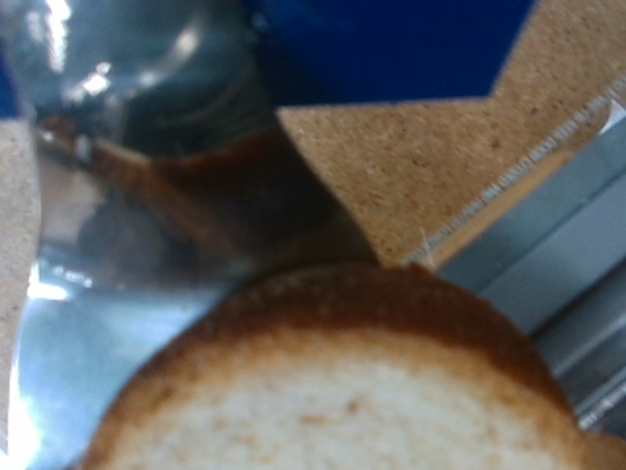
nearer the camera, point (427, 224) or point (460, 263) ... Point (460, 263).
point (402, 230) depth from viewpoint ... 19.4cm.
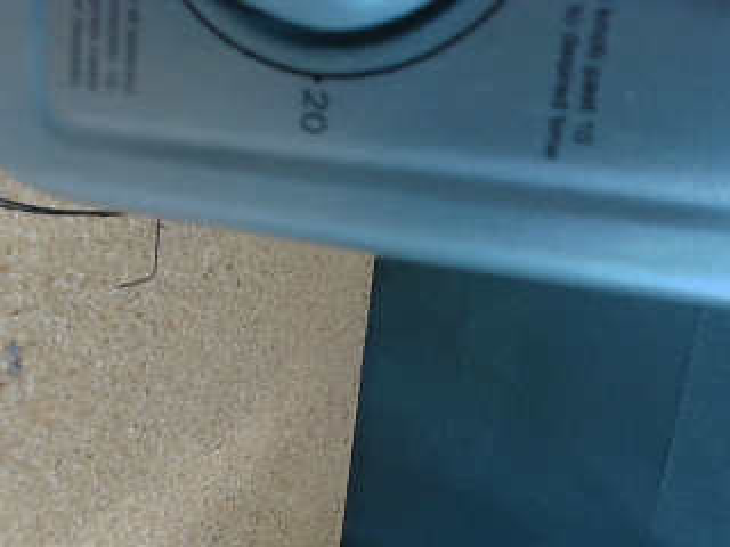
nearer the camera, point (420, 140) or point (338, 504) ... Point (420, 140).
point (217, 390) depth from viewpoint ... 29.3cm.
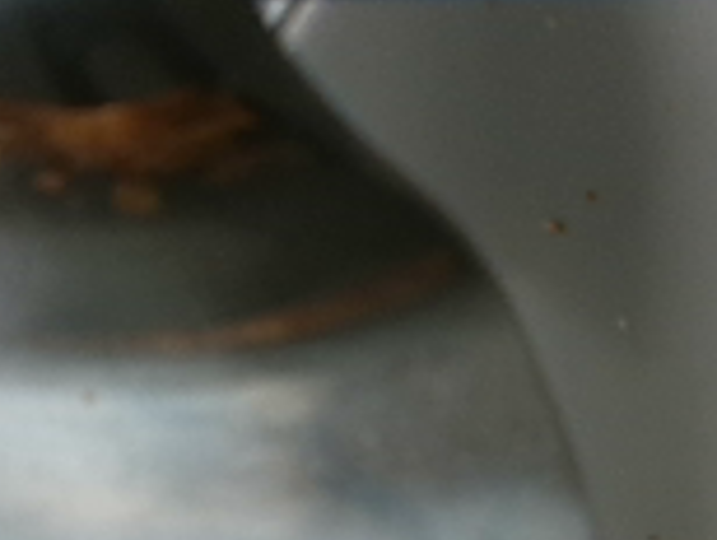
point (449, 104) depth from viewpoint ... 11.4cm.
